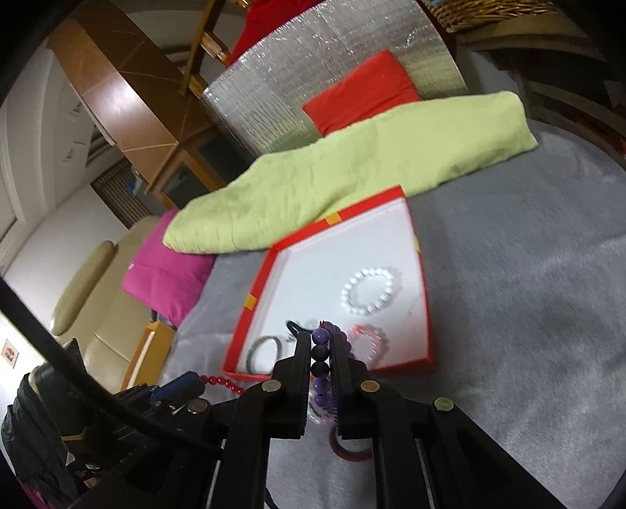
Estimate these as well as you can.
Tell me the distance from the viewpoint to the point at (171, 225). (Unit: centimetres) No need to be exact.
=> 61 cm
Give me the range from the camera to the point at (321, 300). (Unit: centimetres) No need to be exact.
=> 31 cm
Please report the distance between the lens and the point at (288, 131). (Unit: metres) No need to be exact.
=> 0.90 m
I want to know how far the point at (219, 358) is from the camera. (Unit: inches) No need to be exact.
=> 14 in
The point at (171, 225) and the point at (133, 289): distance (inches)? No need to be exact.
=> 11 in
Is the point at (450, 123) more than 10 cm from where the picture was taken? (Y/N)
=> Y
